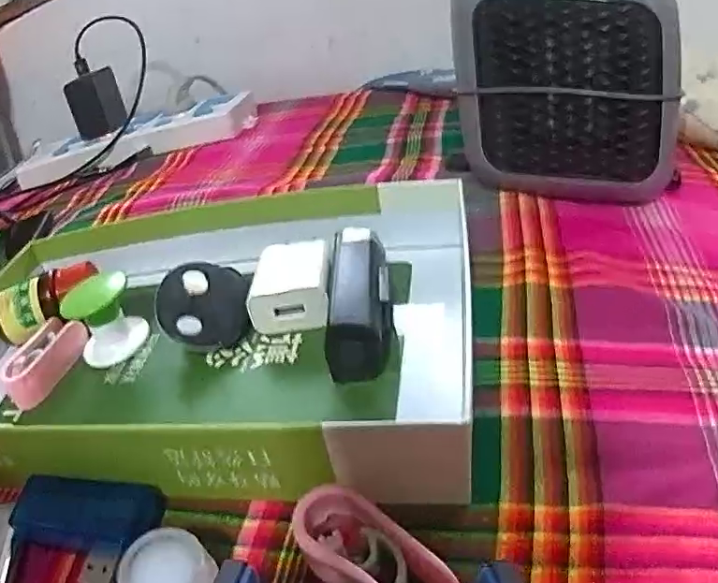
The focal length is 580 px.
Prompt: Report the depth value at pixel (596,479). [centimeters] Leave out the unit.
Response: 15.3

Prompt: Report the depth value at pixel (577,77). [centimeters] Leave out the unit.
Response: 25.6

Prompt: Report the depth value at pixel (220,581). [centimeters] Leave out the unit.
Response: 9.6

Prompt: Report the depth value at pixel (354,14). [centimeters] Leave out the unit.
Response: 52.1

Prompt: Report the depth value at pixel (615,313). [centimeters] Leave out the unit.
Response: 21.4

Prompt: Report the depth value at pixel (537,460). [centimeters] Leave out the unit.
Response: 16.2

